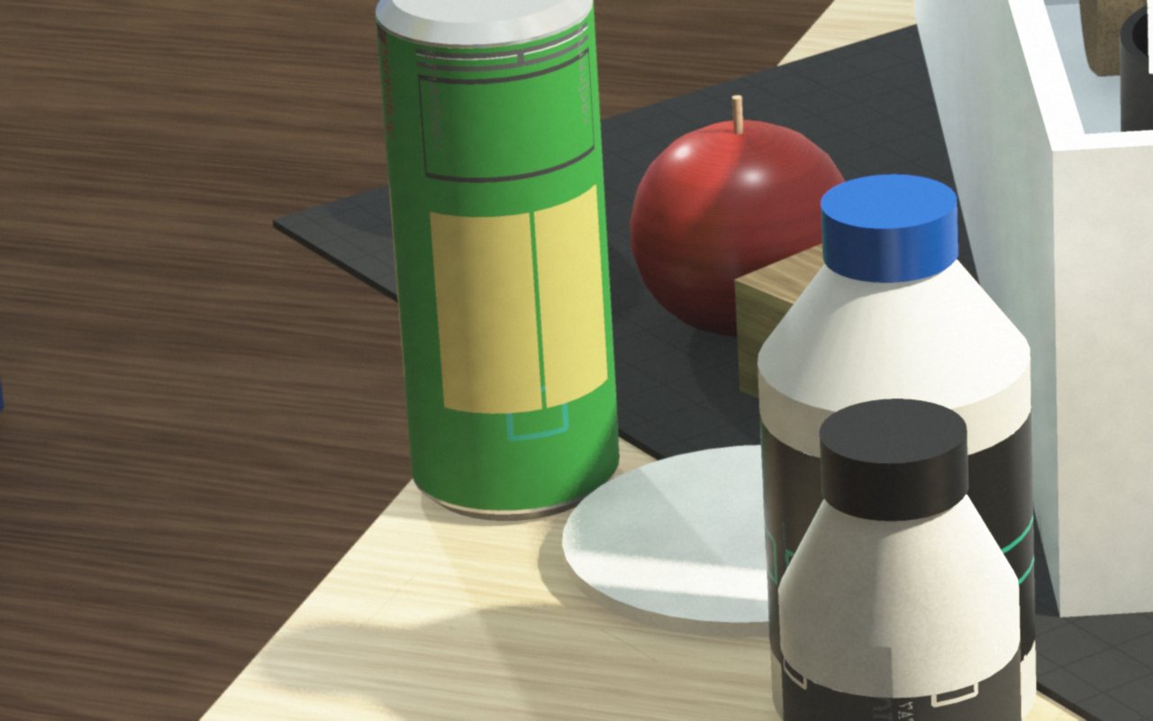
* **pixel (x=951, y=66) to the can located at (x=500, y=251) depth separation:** 196 mm
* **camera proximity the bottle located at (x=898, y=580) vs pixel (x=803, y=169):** The bottle located at (x=898, y=580)
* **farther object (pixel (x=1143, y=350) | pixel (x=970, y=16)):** Pixel (x=970, y=16)
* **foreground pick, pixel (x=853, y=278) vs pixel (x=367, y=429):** Pixel (x=853, y=278)
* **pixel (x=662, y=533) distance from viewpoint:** 1197 mm
